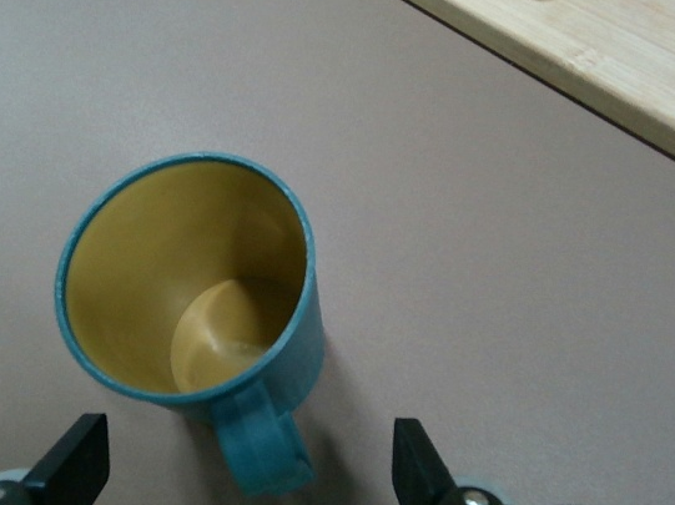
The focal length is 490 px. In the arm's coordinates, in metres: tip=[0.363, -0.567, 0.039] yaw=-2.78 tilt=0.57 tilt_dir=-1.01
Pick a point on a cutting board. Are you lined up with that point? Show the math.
Cutting board: pixel (598, 38)
Going straight down, the gripper lands at: (251, 443)
Error right in the image ≈ 0.188 m
Error up in the image ≈ 0.210 m
Image right, in the arm's axes = (cos(yaw), sin(yaw)) = (cos(-2.78), sin(-2.78)) = (-0.935, -0.354)
Image up, in the arm's axes = (-sin(yaw), cos(yaw)) = (0.354, -0.935)
Move = error right × image right + error up × image up = 0.188 × (-0.935, -0.354) + 0.210 × (0.354, -0.935) = (-0.101, -0.263) m
Target = tip + move = (0.363, -0.567) + (-0.101, -0.263) = (0.262, -0.830) m
Length of the move = √((-0.101)² + (-0.263)²) = 0.282 m
Lined up (within 0.02 m)? 0.282 ≥ 0.02, so no
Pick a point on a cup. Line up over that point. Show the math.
Cup: pixel (187, 304)
Going straight down, the gripper lands at: (251, 443)
Error right in the image ≈ -0.041 m
Error up in the image ≈ 0.071 m
Image right, in the arm's axes = (cos(yaw), sin(yaw)) = (cos(-2.78), sin(-2.78)) = (-0.935, -0.354)
Image up, in the arm's axes = (-sin(yaw), cos(yaw)) = (0.354, -0.935)
Move = error right × image right + error up × image up = -0.041 × (-0.935, -0.354) + 0.071 × (0.354, -0.935) = (0.063, -0.052) m
Target = tip + move = (0.363, -0.567) + (0.063, -0.052) = (0.426, -0.619) m
Length of the move = √(0.063² + (-0.052)²) = 0.082 m
Lined up before the move (within 0.02 m)? 0.082 ≥ 0.02, so no
